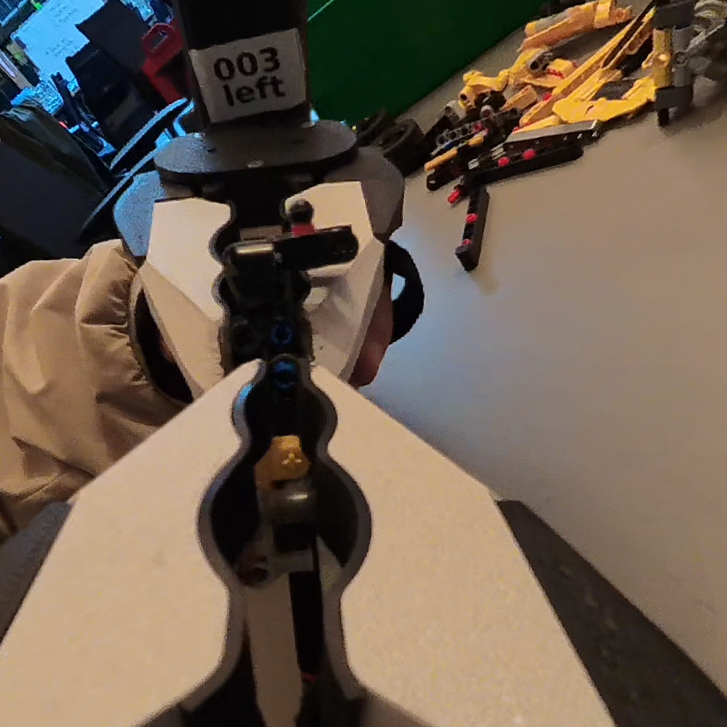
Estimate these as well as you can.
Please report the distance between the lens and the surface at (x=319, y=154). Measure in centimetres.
24.4 centimetres
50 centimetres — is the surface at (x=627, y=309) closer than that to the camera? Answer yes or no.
yes
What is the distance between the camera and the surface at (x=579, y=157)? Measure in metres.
0.383 metres
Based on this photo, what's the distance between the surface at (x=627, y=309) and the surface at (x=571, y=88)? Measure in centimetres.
21.3 centimetres
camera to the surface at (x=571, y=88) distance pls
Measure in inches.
17.2 inches
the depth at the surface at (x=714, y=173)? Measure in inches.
12.2 inches
